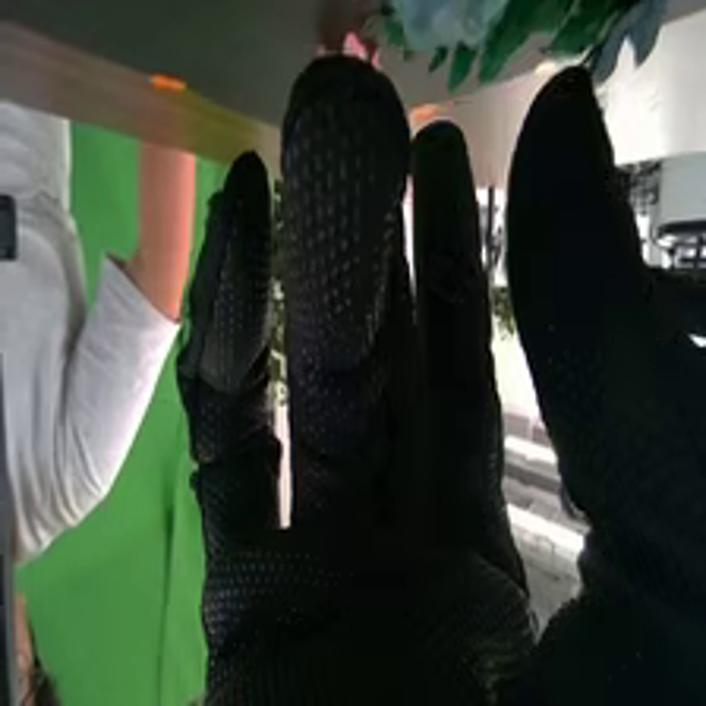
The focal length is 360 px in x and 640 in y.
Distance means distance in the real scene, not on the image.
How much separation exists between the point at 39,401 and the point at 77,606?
2.320 ft

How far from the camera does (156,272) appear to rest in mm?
592

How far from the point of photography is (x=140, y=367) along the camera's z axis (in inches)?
24.03

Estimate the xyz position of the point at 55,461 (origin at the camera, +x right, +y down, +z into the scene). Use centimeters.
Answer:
(-50.4, 10.5, 58.9)

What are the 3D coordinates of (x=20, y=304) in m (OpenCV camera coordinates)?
(-0.548, -0.043, 0.575)

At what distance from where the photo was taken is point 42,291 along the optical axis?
0.598 meters

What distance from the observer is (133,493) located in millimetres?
1159

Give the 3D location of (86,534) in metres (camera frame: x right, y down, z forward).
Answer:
(-0.827, 0.317, 1.080)

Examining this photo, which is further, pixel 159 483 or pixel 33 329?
pixel 159 483

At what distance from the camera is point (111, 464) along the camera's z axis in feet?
2.056

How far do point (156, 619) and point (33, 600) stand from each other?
0.338 meters

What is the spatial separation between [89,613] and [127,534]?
6.21 inches

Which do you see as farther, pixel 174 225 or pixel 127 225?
pixel 127 225

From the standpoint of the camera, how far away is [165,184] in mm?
581

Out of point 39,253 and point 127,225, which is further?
point 127,225

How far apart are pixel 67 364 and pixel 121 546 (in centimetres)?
69.2

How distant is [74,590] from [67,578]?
0.030 metres

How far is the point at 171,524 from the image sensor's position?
1244 mm

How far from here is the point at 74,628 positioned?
1074mm

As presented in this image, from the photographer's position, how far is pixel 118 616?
1151mm

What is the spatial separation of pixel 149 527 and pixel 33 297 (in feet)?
2.424
